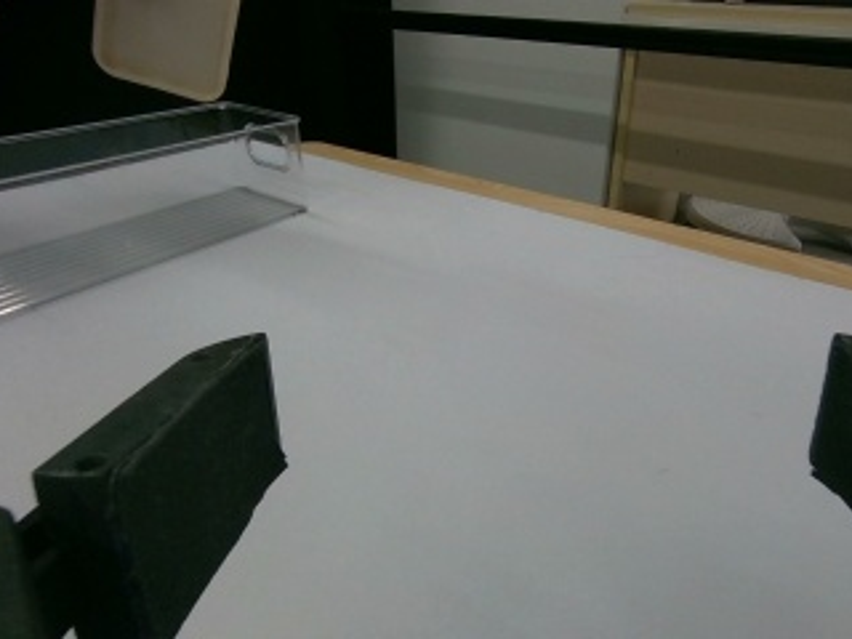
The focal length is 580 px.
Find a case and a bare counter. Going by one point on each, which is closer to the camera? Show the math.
Case: pixel (163, 46), depth ≈ 37.7 cm
Bare counter: pixel (525, 400), depth ≈ 26.9 cm
Compare the depths: 26.9 < 37.7
Answer: bare counter
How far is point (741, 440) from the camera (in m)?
0.247
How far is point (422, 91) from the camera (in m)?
1.744
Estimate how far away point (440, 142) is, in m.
1.787
